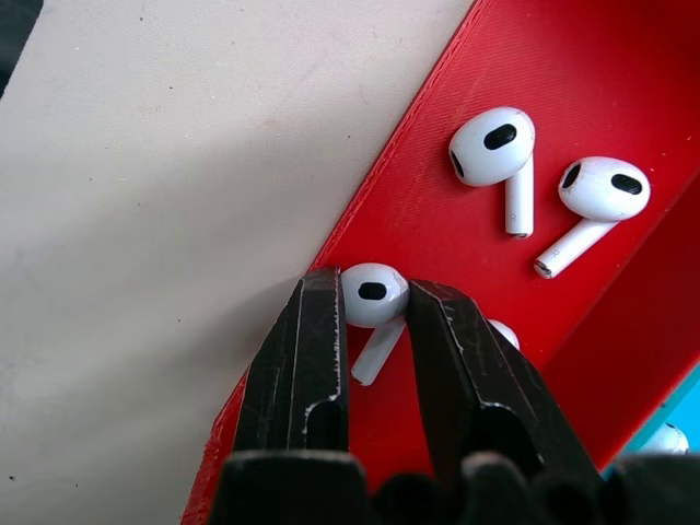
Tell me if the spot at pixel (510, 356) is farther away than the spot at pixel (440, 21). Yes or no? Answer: no
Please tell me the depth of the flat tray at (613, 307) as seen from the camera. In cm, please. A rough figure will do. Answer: around 11 cm
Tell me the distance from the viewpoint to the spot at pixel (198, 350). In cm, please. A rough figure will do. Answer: around 11 cm
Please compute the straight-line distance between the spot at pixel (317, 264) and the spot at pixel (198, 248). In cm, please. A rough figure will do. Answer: around 3 cm
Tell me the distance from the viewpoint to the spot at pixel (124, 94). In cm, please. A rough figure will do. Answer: around 9 cm
